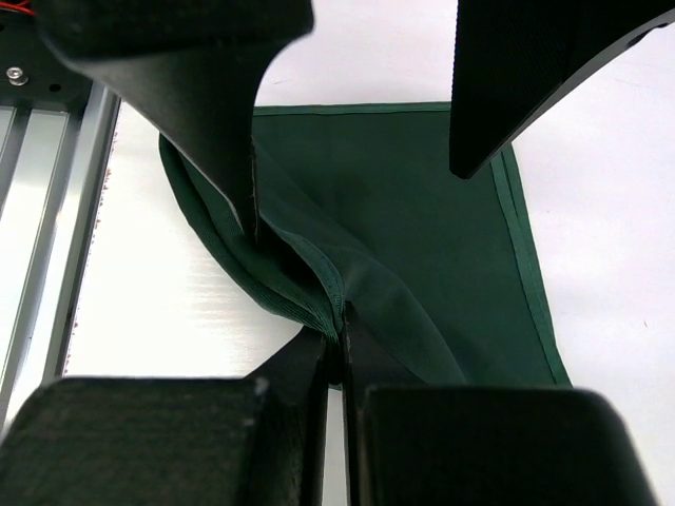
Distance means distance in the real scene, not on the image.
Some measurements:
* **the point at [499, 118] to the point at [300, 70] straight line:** 18.4 cm
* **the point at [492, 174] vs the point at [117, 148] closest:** the point at [117, 148]
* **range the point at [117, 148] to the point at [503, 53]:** 22.1 cm
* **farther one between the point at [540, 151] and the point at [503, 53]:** the point at [540, 151]
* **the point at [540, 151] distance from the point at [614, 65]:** 12.4 cm
